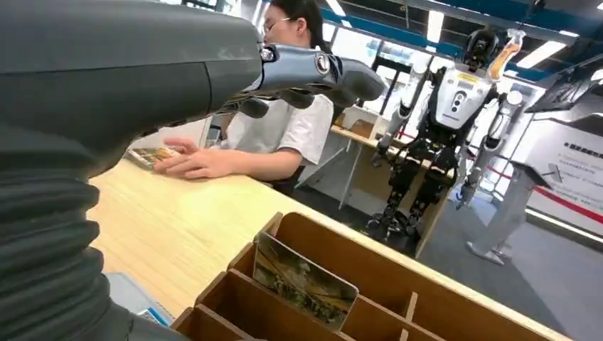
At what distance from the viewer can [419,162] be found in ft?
6.715

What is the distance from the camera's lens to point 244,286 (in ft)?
0.546

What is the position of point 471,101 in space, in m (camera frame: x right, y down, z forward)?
(0.994, -0.409, 1.781)

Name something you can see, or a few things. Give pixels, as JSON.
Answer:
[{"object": "picture card", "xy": [302, 280]}]

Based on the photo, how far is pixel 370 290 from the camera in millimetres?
192

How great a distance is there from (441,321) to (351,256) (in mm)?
64

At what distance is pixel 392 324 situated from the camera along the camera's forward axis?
161mm

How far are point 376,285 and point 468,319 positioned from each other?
54 millimetres

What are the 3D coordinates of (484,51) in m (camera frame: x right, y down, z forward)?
(1.071, -0.704, 1.781)

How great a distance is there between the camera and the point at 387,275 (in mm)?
188

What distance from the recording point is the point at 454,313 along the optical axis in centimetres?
17.8

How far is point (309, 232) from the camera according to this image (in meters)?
0.203

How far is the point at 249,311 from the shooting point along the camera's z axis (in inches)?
6.62
